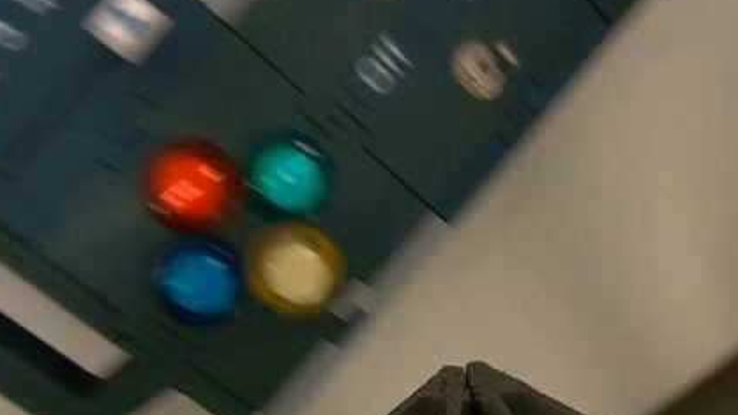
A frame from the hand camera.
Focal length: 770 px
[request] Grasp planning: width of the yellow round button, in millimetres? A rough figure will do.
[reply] 34
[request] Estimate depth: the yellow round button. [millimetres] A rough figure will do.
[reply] 272
